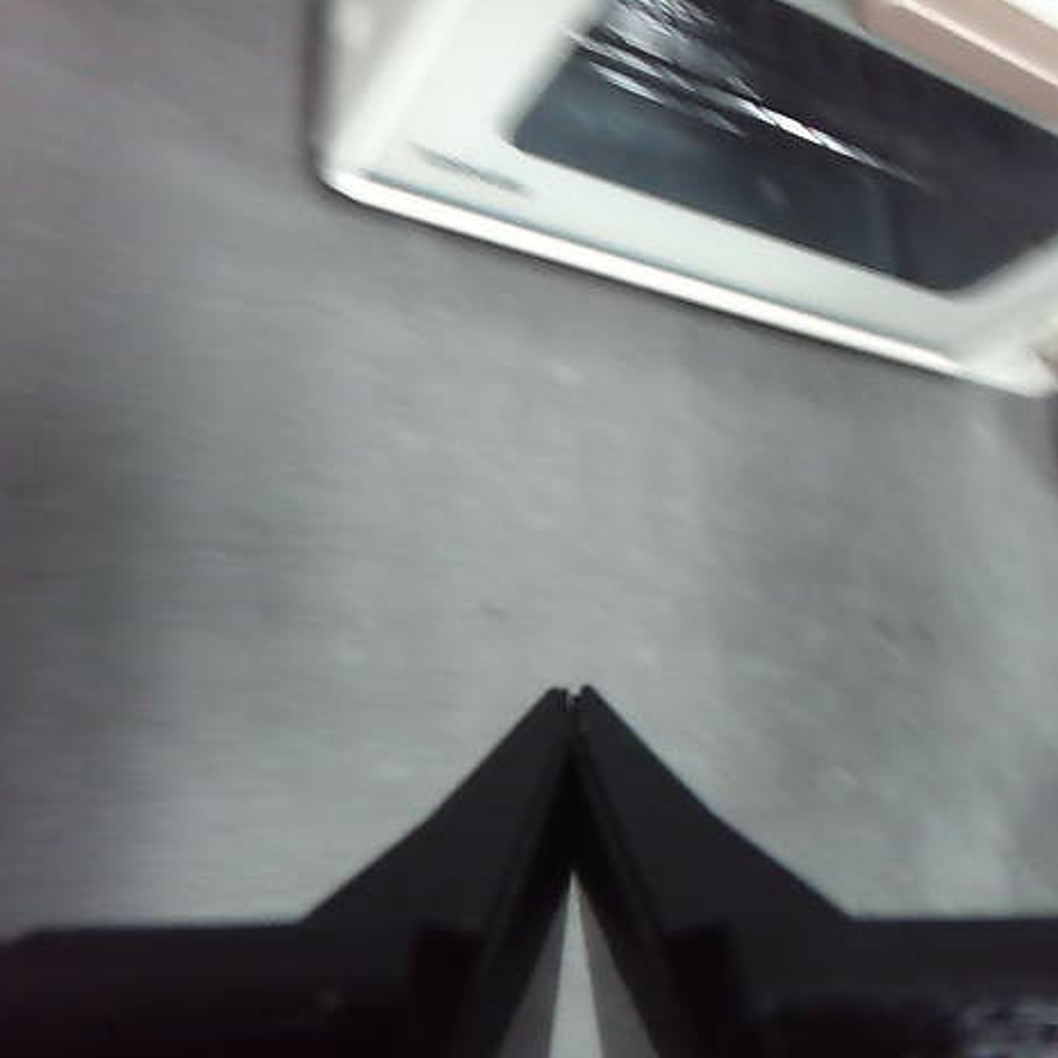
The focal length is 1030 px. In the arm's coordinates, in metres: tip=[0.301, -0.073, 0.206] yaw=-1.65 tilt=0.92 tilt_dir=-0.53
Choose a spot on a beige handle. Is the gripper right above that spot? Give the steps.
Beige handle: at (1022, 55)
Going straight down, the gripper lands at: (217, 877)
Gap right in the image ≈ 0.136 m
Gap up in the image ≈ 0.193 m
Image right, in the arm's axes = (cos(yaw), sin(yaw)) = (cos(-1.65), sin(-1.65)) = (-0.079, -0.997)
Image up, in the arm's axes = (-sin(yaw), cos(yaw)) = (0.997, -0.079)
Move = gap right × image right + gap up × image up = 0.136 × (-0.079, -0.997) + 0.193 × (0.997, -0.079) = (0.182, -0.151) m
Goal = tip + move = (0.301, -0.073) + (0.182, -0.151) = (0.483, -0.224) m
Length of the move = √(0.182² + (-0.151)²) = 0.236 m
Lined up (within 0.02 m)? 0.236 ≥ 0.02, so no
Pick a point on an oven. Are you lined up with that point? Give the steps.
Oven: at (488, 126)
Going straight down, the gripper lands at: (217, 877)
Gap right in the image ≈ 0.034 m
Gap up in the image ≈ 0.220 m
Image right, in the arm's axes = (cos(yaw), sin(yaw)) = (cos(-1.65), sin(-1.65)) = (-0.079, -0.997)
Image up, in the arm's axes = (-sin(yaw), cos(yaw)) = (0.997, -0.079)
Move = gap right × image right + gap up × image up = 0.034 × (-0.079, -0.997) + 0.220 × (0.997, -0.079) = (0.217, -0.051) m
Goal = tip + move = (0.301, -0.073) + (0.217, -0.051) = (0.518, -0.124) m
Length of the move = √(0.217² + (-0.051)²) = 0.223 m
Lined up (within 0.02 m)? 0.223 ≥ 0.02, so no
